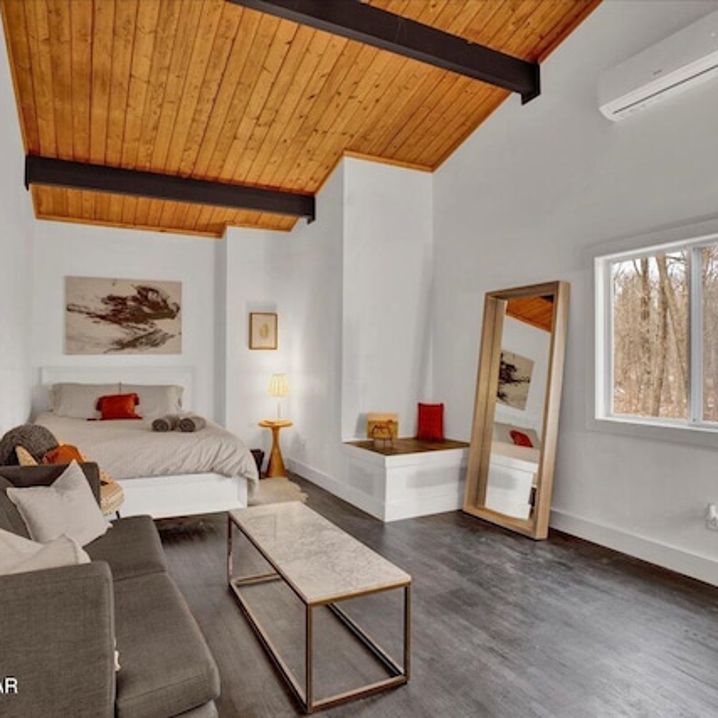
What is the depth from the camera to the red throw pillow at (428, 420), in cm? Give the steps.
Edge pixels: (430, 402), (430, 442)
Actual span across the line of sight ~ 36.9 cm
Span in pixels = 442 - 402 = 40 px
Focal length ~ 520 px
Depth = focal length * actual span / span in pixels = 520 * 36.9 / 40 = 479.7 cm
